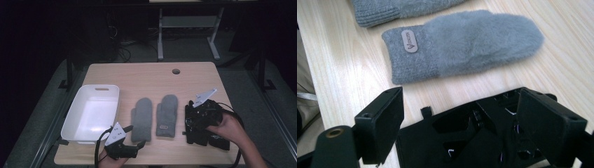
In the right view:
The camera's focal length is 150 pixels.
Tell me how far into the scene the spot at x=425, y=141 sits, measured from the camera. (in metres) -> 0.181 metres
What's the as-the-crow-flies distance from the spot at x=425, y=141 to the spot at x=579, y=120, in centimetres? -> 15.3 centimetres
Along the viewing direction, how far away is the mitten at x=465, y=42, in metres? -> 0.194 metres
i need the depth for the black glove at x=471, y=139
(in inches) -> 7.3 inches
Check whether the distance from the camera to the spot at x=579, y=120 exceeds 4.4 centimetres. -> Yes
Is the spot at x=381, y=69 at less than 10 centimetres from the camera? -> No
